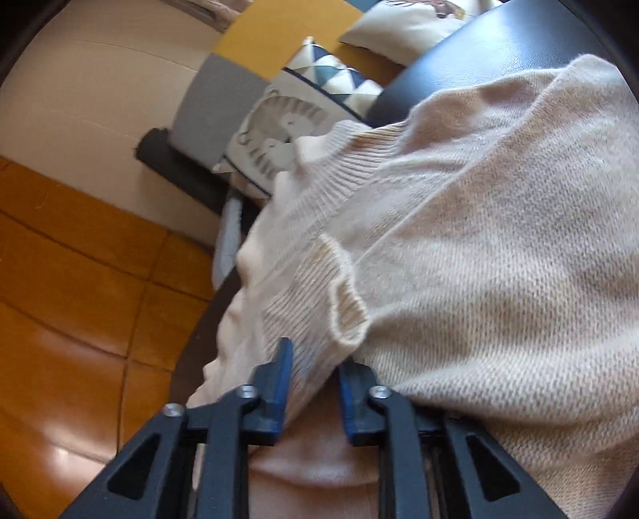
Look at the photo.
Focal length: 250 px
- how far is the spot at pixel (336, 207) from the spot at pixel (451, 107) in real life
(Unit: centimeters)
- 11.1 centimeters
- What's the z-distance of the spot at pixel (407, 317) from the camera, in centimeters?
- 9.8 centimeters
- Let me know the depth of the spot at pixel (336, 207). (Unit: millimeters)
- 177 millimeters
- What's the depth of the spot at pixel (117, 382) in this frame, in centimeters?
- 57.1 centimeters
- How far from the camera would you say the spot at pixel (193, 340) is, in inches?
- 19.3 inches
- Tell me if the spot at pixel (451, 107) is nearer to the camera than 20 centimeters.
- yes
